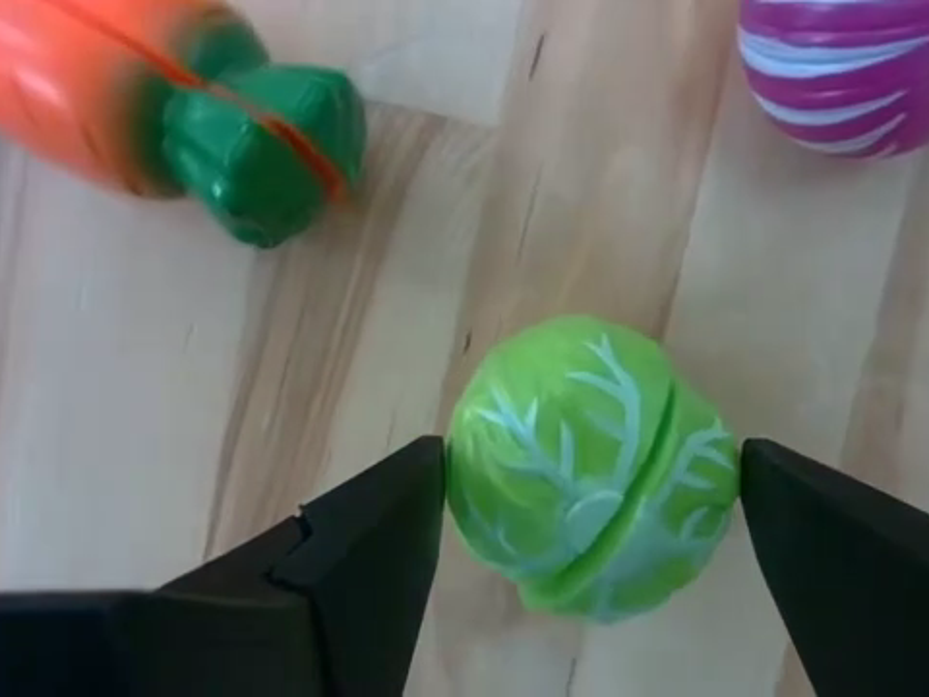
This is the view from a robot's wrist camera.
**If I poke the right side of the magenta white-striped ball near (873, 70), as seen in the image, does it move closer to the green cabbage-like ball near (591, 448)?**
Yes

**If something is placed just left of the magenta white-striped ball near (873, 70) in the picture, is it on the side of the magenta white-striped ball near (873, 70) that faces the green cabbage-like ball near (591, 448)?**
Yes

